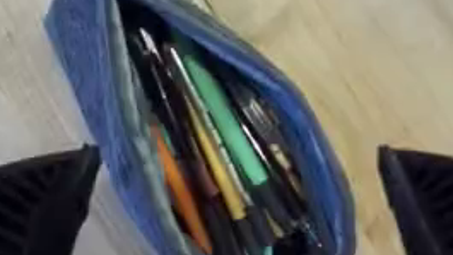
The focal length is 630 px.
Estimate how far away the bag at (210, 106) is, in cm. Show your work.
Actual size ≈ 10.2 cm
Edge pixels: (114, 182), (267, 61)
Apparent size = √((267 − 114)² + (182 − 61)²) = 195 px
Depth = focal length × actual size ÷ apparent size = 630 × 10.2 ÷ 195 = 33.0 cm
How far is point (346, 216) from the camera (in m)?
0.334
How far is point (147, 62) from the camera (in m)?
0.360
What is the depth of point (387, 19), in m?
0.431
